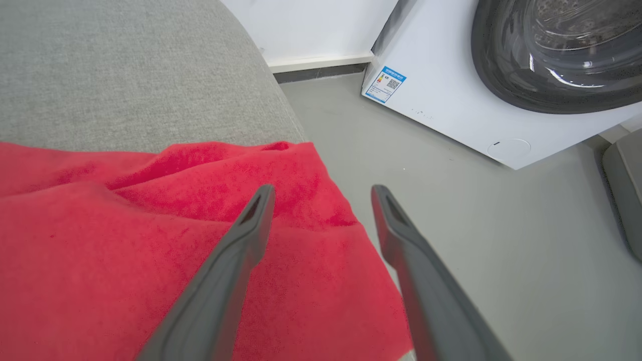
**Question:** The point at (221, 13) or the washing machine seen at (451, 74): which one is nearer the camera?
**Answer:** Closer: the point at (221, 13)

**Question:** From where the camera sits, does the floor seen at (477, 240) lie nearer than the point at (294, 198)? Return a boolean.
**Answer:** false

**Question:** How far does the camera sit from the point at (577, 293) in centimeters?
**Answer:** I'd estimate 66 centimetres.

